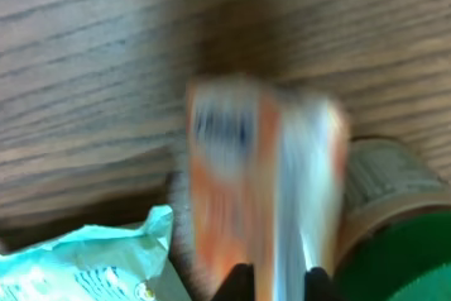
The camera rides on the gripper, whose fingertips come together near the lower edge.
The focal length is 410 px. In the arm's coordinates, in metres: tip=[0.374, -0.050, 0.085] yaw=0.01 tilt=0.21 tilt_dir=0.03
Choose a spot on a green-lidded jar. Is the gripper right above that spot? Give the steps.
Green-lidded jar: at (438, 278)
Going straight down, the gripper lands at: (239, 132)
Error right in the image ≈ 0.045 m
Error up in the image ≈ -0.010 m
Image right, in the arm's axes = (cos(yaw), sin(yaw)) = (cos(0.01), sin(0.01)) = (1.000, 0.010)
Image up, in the arm's axes = (-sin(yaw), cos(yaw)) = (-0.010, 1.000)
Move = error right * image right + error up * image up = 0.045 * (1.000, 0.010) + (-0.010) * (-0.010, 1.000) = (0.045, -0.010) m
Target = tip + move = (0.374, -0.050) + (0.045, -0.010) = (0.419, -0.060) m
Length of the move = sqrt(0.045^2 + (-0.010)^2) = 0.046 m
Lined up (within 0.02 m)? 0.046 >= 0.02, so no
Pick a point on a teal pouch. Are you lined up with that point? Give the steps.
Teal pouch: at (73, 291)
Going straight down, the gripper lands at: (239, 132)
Error right in the image ≈ -0.071 m
Error up in the image ≈ -0.051 m
Image right, in the arm's axes = (cos(yaw), sin(yaw)) = (cos(0.01), sin(0.01)) = (1.000, 0.010)
Image up, in the arm's axes = (-sin(yaw), cos(yaw)) = (-0.010, 1.000)
Move = error right * image right + error up * image up = -0.071 * (1.000, 0.010) + (-0.051) * (-0.010, 1.000) = (-0.070, -0.052) m
Target = tip + move = (0.374, -0.050) + (-0.070, -0.052) = (0.304, -0.102) m
Length of the move = sqrt((-0.070)^2 + (-0.052)^2) = 0.087 m
Lined up (within 0.02 m)? 0.087 >= 0.02, so no
